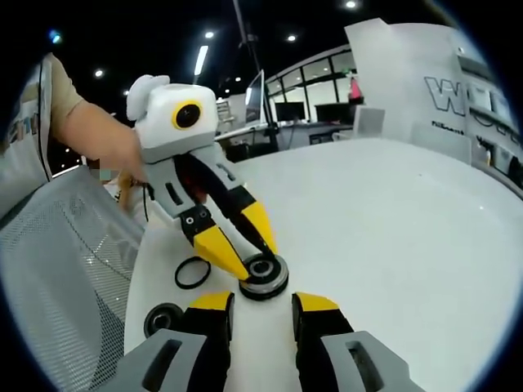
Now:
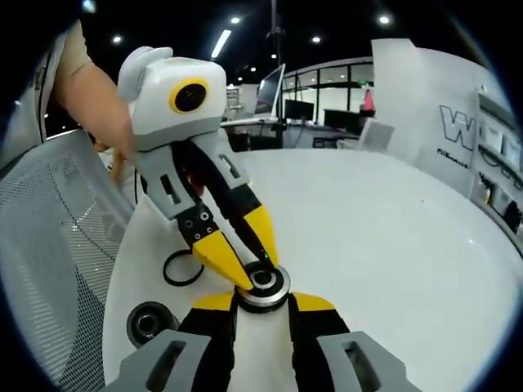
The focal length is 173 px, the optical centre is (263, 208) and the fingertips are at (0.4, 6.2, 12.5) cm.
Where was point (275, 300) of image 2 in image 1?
[274, 286]
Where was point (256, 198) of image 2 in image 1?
[250, 196]
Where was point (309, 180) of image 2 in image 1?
[304, 177]
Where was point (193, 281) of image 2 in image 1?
[201, 282]
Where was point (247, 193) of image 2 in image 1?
[242, 192]
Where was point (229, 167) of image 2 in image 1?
[226, 174]
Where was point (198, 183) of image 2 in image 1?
[202, 192]
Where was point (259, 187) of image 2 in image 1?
[256, 191]
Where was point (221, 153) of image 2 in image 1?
[218, 162]
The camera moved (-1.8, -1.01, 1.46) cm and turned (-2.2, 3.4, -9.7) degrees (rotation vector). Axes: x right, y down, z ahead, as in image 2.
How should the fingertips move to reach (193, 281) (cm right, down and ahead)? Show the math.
In image 1: (201, 282)
Lens distortion: too large to triangulate
Depth ≈ 13.4 cm
Right of the camera ≈ -6.2 cm
Down from the camera ≈ 6.4 cm
From the fingertips = (right, down, depth) - fingertips = (-6.2, 6.4, 13.4) - (0.4, 6.2, 12.5) = (-6.6, 0.2, 0.9) cm
Would closing now pinch that exact spot? no
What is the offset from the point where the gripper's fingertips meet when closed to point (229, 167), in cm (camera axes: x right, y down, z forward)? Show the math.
In image 1: (226, 174)
Lens distortion: small
Without the rotation = (226, 174) rotated by (2.2, -3.4, 9.7) degrees = (222, 160)
Disparity in x = 222 - 229 = -7 px, too small to triangulate
Depth ≈ 13.8 cm
Right of the camera = (x - centre x) · depth / focal length = (229 - 263) · 13.8 / 173 = -2.7 cm
Down from the camera = (y - centre y) · depth / focal length = (167 - 208) · 13.8 / 173 = -3.3 cm
From the fingertips = (right, down, depth) - fingertips = (-2.7, -3.3, 13.8) - (0.4, 6.2, 12.5) = (-3.1, -9.5, 1.3) cm
Would closing now pinch that exact spot? no
